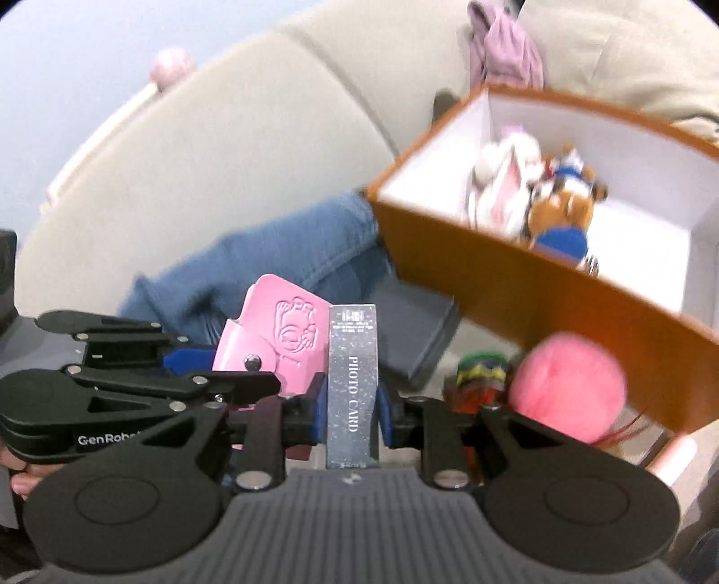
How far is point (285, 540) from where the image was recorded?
0.041 m

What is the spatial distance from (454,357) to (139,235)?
1.182ft

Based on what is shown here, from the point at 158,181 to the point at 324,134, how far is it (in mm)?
216

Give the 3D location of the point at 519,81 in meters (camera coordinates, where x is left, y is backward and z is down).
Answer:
(-0.256, -0.392, -0.338)

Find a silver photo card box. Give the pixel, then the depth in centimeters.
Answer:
(352,382), 12.3 centimeters

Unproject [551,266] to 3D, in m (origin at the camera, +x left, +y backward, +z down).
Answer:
(-0.098, -0.146, -0.017)

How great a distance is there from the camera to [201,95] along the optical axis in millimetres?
338

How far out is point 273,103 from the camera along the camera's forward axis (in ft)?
1.201

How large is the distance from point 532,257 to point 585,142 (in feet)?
0.700

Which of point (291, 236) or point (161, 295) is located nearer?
point (161, 295)

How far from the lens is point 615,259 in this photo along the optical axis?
23.8cm

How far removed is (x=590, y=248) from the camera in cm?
25.6

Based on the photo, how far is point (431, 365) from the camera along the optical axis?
10.26 inches

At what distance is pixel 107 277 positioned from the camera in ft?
1.053

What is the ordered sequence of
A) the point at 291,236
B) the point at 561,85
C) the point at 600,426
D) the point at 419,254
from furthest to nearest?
the point at 561,85, the point at 291,236, the point at 419,254, the point at 600,426

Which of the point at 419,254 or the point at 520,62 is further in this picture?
the point at 520,62

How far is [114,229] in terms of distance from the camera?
31.9cm

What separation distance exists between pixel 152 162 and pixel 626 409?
0.524 metres
